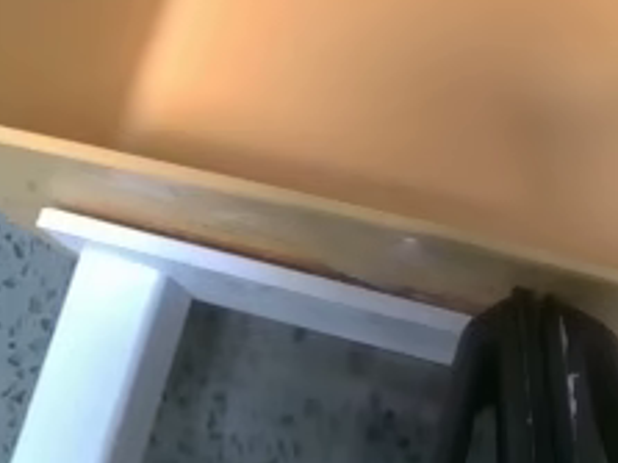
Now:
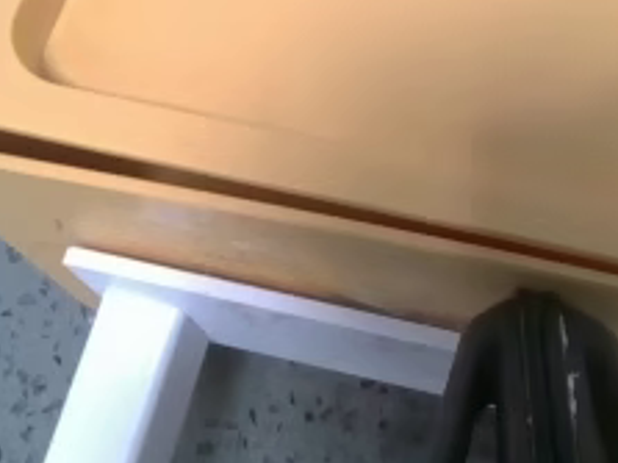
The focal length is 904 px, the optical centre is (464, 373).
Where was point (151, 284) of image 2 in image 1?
moved
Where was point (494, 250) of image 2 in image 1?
moved
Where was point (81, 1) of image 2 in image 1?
out of view
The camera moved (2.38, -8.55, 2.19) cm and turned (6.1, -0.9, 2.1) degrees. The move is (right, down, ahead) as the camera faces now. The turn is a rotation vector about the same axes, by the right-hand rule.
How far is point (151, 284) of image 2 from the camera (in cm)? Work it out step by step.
Match in image 1: it moved, so can't triangulate
Depth ~ 14.2 cm
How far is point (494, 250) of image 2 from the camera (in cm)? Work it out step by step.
Match in image 1: it moved, so can't triangulate
Depth ~ 11.6 cm
